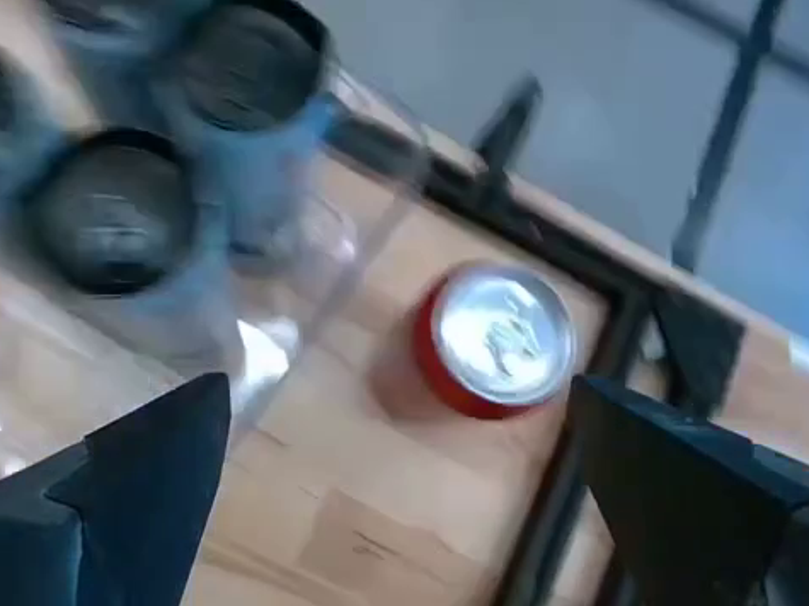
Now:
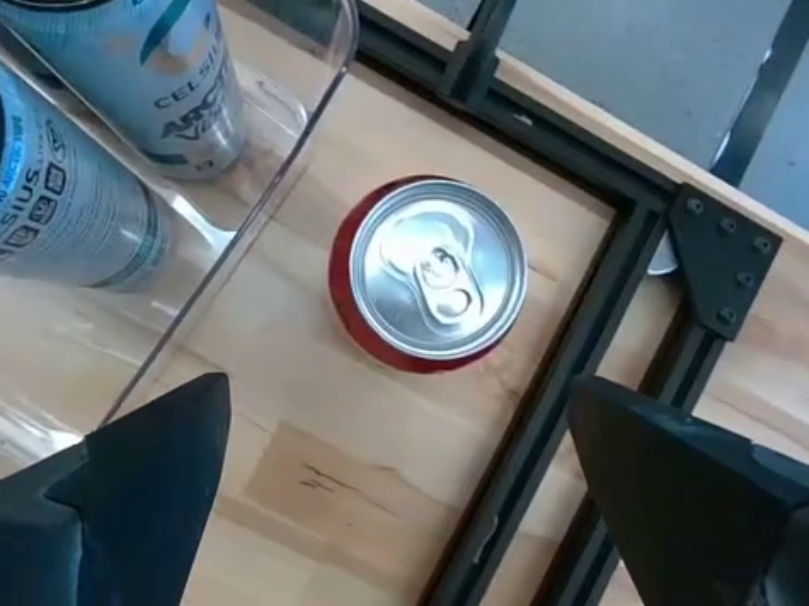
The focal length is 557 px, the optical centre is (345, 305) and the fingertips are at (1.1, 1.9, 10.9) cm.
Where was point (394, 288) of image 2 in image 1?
[470, 347]
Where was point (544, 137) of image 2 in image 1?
[550, 242]
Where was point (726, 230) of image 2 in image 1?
[703, 318]
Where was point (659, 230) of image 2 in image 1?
[648, 318]
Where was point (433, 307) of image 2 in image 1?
[504, 361]
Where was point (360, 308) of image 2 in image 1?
[442, 361]
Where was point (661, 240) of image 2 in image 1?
[651, 326]
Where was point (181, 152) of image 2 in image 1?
[264, 245]
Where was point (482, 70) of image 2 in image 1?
[500, 189]
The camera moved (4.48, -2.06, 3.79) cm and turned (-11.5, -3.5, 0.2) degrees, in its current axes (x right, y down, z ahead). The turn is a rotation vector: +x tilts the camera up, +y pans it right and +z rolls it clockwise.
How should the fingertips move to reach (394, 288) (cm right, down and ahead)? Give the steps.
Same point in image 1: (470, 347)
Lens distortion: small
Corrected for the turn = (470, 347) rotated by (11.5, 3.5, -0.2) degrees = (507, 234)
Parallax in x = 507 - 394 = 113 px
Pixels from centre = 507 - 345 = 162 px
Depth = (focal length * move right - pixels from centre * move ahead) / parallax = (557 * 4.48 - 162 * 3.79) / 113 = (2495.36 - 613.98) / 113 = 1881.38 / 113 = 16.6 cm
Right of the camera = (x - centre x) * depth / focal length = (394 - 345) * 16.6 / 557 = 1.5 cm
Down from the camera = (y - centre y) * depth / focal length = (288 - 305) * 16.6 / 557 = -0.5 cm
Offset = (right, down, depth) - fingertips = (1.5, -0.5, 16.6) - (1.1, 1.9, 10.9) = (0.4, -2.4, 5.7) cm
If I closed now, would that point be between the fingertips? no
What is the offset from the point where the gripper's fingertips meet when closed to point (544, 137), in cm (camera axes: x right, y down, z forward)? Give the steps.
Same point in image 1: (550, 242)
Lens distortion: small
Corrected for the turn = (550, 242) rotated by (11.5, 3.5, -0.2) degrees = (600, 120)
Parallax in x = 600 - 544 = 56 px
Pixels from centre = 600 - 345 = 255 px
Depth = (focal length * move right - pixels from centre * move ahead) / parallax = (557 * 4.48 - 255 * 3.79) / 56 = (2495.36 - 966.45) / 56 = 1528.91 / 56 = 27.3 cm
Right of the camera = (x - centre x) * depth / focal length = (544 - 345) * 27.3 / 557 = 9.8 cm
Down from the camera = (y - centre y) * depth / focal length = (137 - 305) * 27.3 / 557 = -8.2 cm
Offset = (right, down, depth) - fingertips = (9.8, -8.2, 27.3) - (1.1, 1.9, 10.9) = (8.7, -10.1, 16.4) cm
If I closed now, would that point be between the fingertips? no
